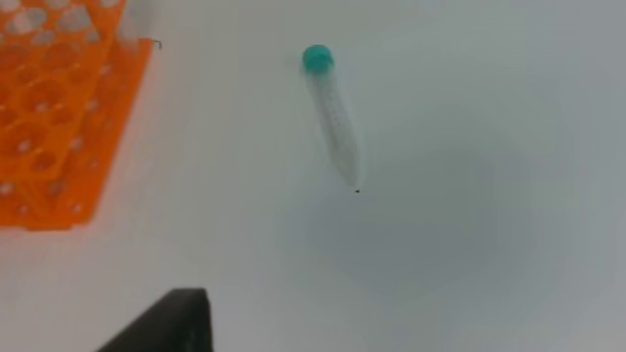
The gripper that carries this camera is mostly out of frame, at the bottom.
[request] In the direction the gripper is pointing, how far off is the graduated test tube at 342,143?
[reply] 35.4 cm.
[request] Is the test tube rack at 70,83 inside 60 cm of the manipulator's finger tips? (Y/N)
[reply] Y
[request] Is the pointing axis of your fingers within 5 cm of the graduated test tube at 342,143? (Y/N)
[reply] N
